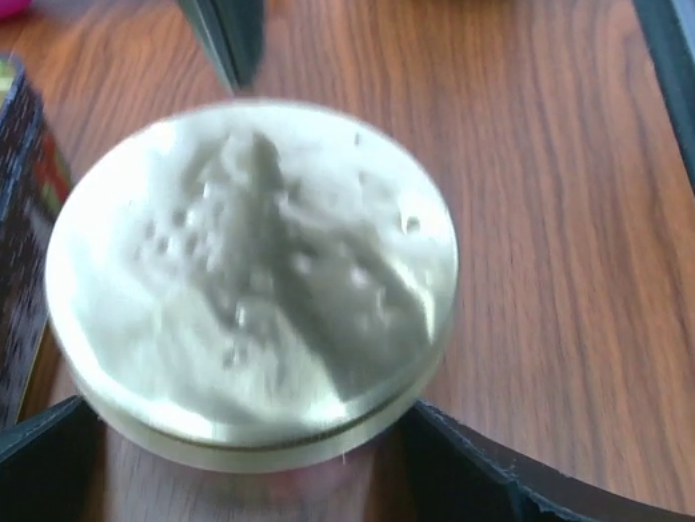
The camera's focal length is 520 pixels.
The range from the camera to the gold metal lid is 9.6cm.
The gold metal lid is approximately 7.6cm in width.
